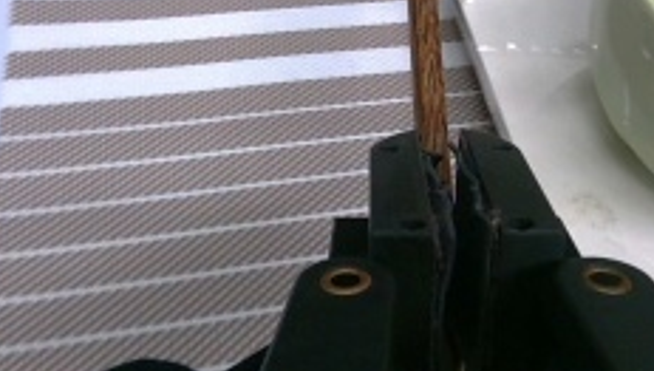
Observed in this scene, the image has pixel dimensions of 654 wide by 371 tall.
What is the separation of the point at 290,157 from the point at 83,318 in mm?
70

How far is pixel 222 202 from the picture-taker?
178 mm

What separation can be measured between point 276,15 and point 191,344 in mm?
117

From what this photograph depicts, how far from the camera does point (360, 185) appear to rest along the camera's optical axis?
0.598 feet

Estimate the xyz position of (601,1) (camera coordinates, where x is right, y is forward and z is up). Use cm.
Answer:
(7.3, 15.6, 4.9)

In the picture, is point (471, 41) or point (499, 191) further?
point (471, 41)

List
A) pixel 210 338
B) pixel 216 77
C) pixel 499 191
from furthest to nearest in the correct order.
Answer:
pixel 216 77 → pixel 210 338 → pixel 499 191

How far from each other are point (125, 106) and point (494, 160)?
5.29 inches

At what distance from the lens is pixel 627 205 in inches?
7.02

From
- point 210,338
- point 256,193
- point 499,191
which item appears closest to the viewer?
point 499,191

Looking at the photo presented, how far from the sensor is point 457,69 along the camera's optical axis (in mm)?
207

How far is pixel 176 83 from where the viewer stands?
0.200m

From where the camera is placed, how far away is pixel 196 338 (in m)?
0.159

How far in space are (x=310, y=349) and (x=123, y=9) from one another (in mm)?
184

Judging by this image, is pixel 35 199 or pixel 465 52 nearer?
pixel 35 199

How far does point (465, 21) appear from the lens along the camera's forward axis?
0.647 ft

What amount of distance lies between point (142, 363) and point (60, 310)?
10.7cm

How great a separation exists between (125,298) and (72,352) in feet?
0.056

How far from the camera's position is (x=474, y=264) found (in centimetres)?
8.2

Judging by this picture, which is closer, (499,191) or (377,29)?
(499,191)

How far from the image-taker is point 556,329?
2.82 inches

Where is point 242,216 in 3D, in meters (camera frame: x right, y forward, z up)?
(-0.023, 0.176, -0.009)

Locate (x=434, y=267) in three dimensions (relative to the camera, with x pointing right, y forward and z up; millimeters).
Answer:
(14, 79, -11)
